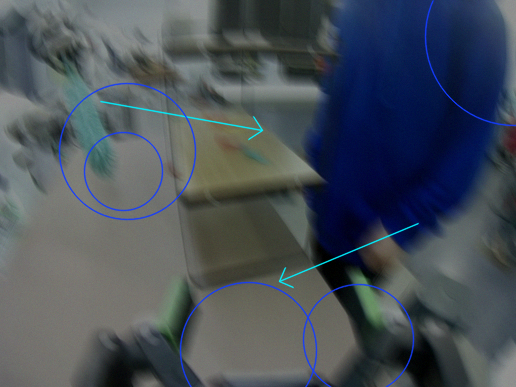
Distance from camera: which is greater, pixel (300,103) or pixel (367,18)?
Pixel (300,103), I'd say.
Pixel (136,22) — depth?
Roughly 475.9 centimetres from the viewpoint.
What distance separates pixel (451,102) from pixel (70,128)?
I get 262.1 centimetres.
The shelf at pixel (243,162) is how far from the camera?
The camera is 45.2 centimetres from the shelf at pixel (243,162).
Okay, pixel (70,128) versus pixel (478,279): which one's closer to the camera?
That's pixel (478,279).
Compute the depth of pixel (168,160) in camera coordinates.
Around 84.5 centimetres.
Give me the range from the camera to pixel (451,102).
Depth: 35.9 centimetres.
